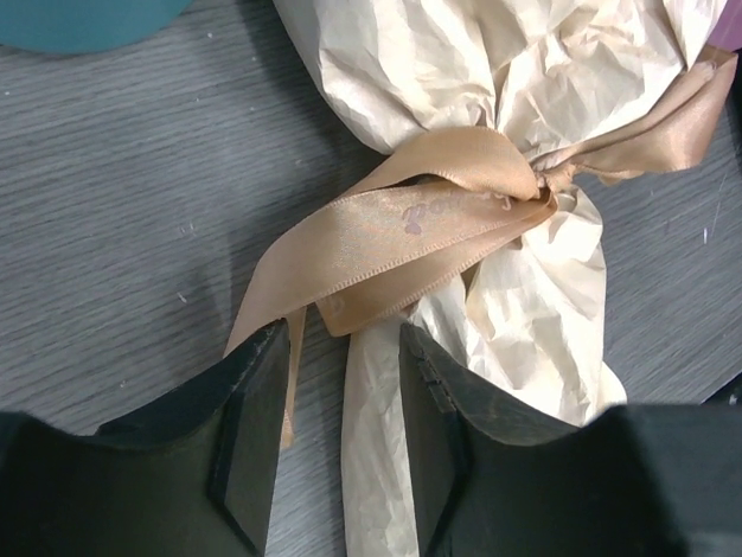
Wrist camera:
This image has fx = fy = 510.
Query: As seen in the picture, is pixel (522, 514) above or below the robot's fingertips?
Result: below
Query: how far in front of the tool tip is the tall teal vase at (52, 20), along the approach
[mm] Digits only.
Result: 56
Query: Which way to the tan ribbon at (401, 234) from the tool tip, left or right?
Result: right
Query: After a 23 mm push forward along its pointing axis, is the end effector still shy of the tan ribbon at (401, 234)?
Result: no
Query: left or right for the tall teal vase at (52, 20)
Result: left
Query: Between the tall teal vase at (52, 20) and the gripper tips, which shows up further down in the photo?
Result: the gripper tips
